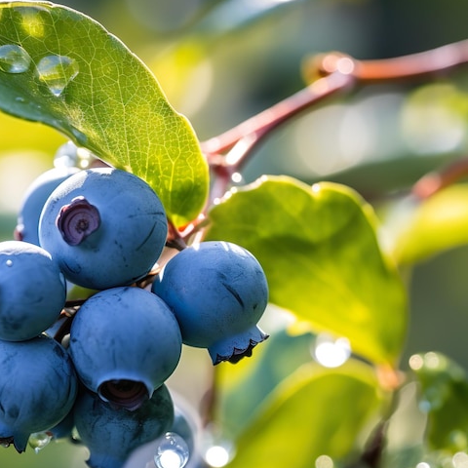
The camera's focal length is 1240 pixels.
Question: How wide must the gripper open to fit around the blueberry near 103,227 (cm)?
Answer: 1.4 cm

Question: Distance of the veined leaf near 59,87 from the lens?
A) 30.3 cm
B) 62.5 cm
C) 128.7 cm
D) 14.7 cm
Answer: D

